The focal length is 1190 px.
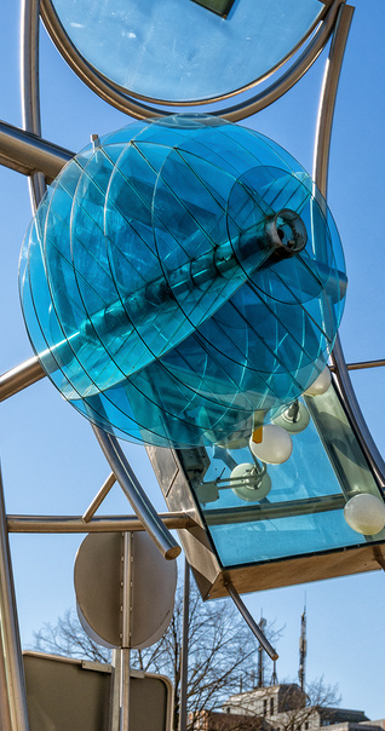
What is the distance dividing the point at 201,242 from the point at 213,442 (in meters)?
0.64

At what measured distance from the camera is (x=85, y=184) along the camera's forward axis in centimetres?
346

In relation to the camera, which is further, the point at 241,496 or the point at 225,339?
the point at 241,496

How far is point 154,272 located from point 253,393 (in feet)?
1.51

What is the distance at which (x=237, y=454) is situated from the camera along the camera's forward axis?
408 cm

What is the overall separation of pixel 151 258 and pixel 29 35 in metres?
2.08

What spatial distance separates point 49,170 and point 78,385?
1.29 meters

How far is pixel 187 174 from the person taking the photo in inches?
133

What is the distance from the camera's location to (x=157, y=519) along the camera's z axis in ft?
12.3

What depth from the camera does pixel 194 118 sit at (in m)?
3.56

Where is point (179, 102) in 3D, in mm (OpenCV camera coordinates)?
(-61, -1263, 5656)

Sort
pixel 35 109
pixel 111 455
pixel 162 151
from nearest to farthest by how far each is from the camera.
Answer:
pixel 162 151, pixel 111 455, pixel 35 109

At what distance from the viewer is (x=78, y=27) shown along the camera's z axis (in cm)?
545

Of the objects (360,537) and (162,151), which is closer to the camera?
(162,151)

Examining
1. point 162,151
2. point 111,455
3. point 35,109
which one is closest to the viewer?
point 162,151

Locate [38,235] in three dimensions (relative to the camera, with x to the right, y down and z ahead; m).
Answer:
(-0.46, -0.39, 3.56)

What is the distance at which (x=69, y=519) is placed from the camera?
4310 millimetres

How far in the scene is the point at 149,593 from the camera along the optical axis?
4417 mm

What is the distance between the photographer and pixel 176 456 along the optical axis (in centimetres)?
407

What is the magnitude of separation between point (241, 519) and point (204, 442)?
0.58m

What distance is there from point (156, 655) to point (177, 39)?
25.2m

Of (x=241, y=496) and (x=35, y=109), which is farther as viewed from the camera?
(x=35, y=109)

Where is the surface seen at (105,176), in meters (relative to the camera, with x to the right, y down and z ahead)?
(-0.25, -0.55, 3.41)
